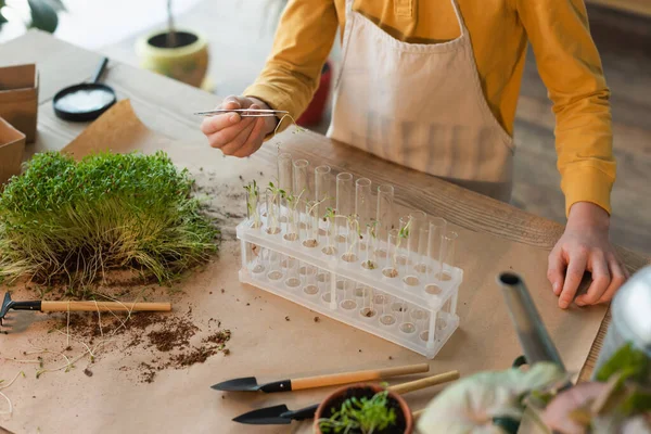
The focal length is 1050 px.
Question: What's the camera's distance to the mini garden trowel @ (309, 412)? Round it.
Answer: About 36 in.

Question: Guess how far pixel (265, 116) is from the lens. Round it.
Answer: About 47 in.

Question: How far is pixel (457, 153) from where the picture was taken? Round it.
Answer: About 50 in.

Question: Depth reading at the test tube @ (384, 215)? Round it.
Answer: About 44 in.

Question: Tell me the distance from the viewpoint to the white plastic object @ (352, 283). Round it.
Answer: About 41 in.

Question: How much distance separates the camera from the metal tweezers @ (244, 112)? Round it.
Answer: About 46 in.

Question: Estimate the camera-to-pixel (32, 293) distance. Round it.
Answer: About 42 in.

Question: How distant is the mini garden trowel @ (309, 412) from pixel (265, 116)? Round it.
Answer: About 16 in.

